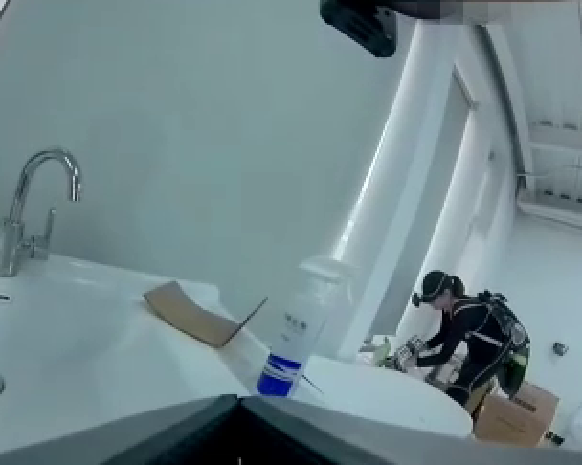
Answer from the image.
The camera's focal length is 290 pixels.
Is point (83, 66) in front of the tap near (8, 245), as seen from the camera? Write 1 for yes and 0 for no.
0

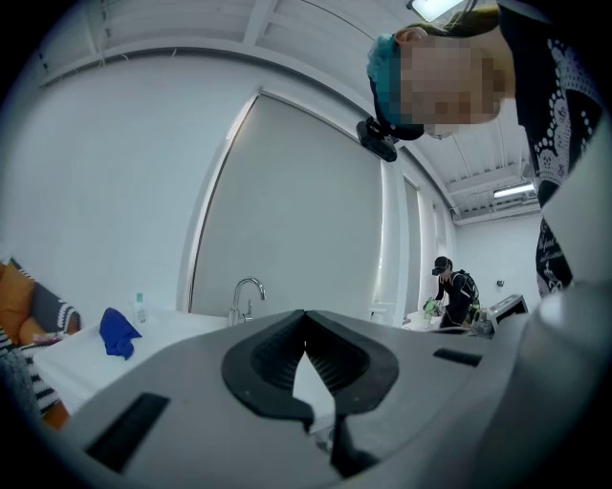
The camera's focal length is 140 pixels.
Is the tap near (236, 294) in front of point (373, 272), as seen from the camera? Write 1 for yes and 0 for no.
1

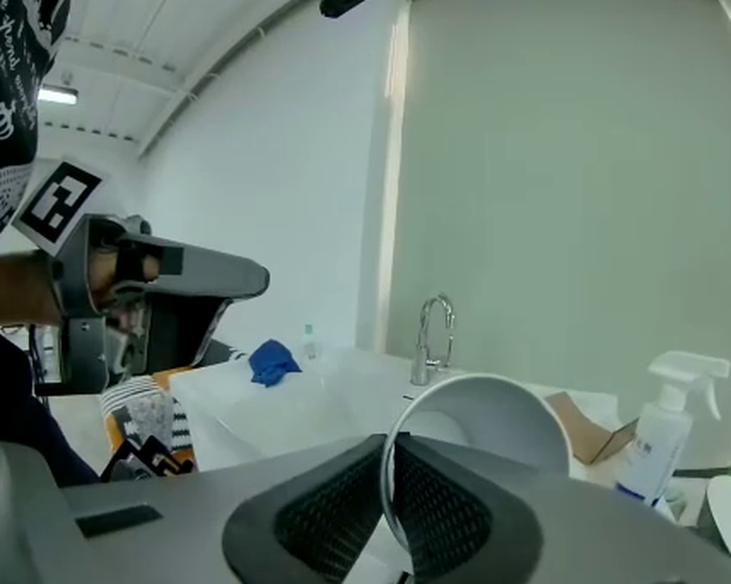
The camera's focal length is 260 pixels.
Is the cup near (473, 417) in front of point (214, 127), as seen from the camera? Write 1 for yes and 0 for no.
1

